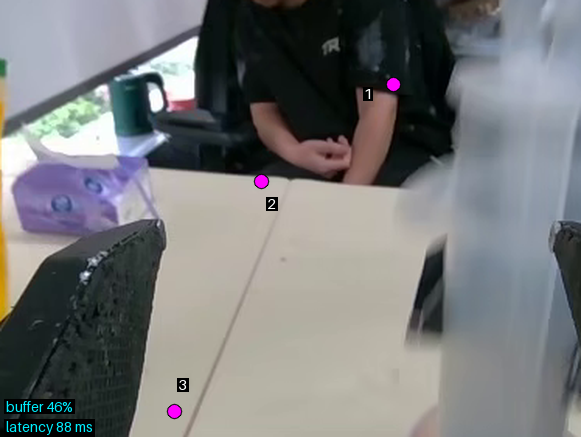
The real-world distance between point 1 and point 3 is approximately 82 cm.
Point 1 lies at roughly 112 cm from the camera.
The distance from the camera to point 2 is 78 cm.
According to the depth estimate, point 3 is 45 cm from the camera.
